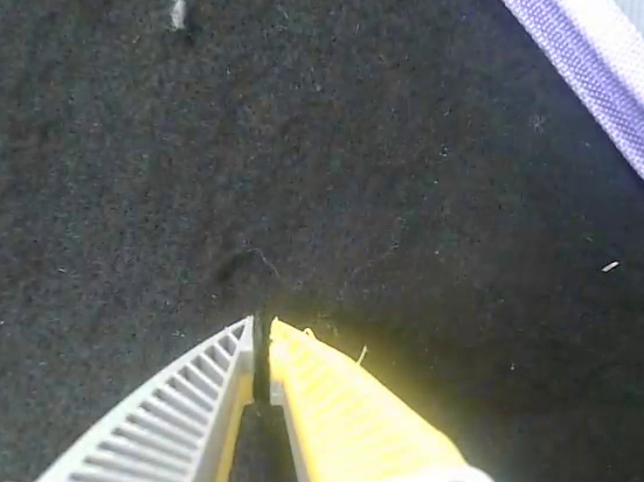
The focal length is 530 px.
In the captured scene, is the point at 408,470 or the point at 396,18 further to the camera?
the point at 396,18

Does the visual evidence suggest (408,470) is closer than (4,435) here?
Yes

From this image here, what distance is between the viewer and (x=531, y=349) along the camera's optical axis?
143mm

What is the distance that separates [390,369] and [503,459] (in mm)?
36

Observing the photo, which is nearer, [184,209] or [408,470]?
[408,470]

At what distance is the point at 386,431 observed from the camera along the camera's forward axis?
0.090 m

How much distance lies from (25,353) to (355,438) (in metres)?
0.106

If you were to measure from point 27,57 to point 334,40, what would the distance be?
9.2 cm

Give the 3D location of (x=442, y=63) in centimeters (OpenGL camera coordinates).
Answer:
(3.4, 5.1, -15.3)

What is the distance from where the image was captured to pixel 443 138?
0.494 ft

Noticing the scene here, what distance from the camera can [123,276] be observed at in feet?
0.491

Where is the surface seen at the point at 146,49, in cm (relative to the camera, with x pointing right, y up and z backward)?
(-5.2, 5.7, -15.7)

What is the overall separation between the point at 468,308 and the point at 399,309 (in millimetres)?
19

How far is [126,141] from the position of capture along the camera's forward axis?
0.154m

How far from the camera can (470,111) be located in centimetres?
15.1

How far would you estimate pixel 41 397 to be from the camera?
0.481 feet

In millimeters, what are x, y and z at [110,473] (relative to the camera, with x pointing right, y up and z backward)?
(-32, -35, -80)

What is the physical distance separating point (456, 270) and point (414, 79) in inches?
2.19

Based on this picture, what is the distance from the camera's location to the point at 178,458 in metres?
0.084

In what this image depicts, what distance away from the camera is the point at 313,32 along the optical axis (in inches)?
6.14

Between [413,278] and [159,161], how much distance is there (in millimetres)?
80
